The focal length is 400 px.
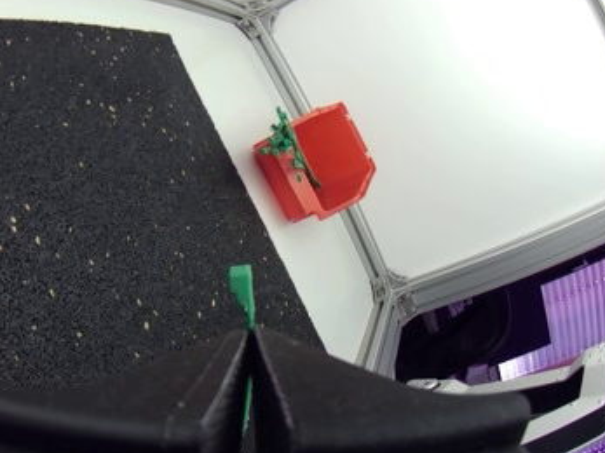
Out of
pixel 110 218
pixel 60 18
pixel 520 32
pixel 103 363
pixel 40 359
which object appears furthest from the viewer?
pixel 520 32

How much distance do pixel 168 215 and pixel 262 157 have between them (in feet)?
0.826

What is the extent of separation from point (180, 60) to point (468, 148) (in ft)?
1.944

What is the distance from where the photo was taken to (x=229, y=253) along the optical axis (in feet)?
1.406

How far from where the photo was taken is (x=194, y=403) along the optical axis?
0.049 metres

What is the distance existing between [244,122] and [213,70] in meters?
0.100

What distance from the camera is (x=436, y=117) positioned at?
774 millimetres

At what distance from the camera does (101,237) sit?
0.927ft

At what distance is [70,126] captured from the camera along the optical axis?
0.287 metres

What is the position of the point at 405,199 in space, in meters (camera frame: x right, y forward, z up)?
(0.227, 0.848, 0.059)

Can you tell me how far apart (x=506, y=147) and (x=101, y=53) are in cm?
75.3

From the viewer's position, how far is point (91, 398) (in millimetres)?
43

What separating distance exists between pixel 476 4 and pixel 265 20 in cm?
45.8

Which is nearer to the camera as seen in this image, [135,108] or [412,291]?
[135,108]

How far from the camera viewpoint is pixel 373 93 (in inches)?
31.41

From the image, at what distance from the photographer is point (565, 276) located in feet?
7.613

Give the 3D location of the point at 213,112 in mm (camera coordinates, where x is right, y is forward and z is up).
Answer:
(-124, 537, 164)

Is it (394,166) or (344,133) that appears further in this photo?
(394,166)

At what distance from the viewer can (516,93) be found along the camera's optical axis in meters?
0.704

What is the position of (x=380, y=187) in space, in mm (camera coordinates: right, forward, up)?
(173, 856, 85)

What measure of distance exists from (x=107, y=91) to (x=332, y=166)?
0.475m

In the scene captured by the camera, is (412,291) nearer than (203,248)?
No

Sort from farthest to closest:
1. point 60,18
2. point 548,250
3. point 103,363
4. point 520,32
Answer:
point 548,250
point 520,32
point 60,18
point 103,363
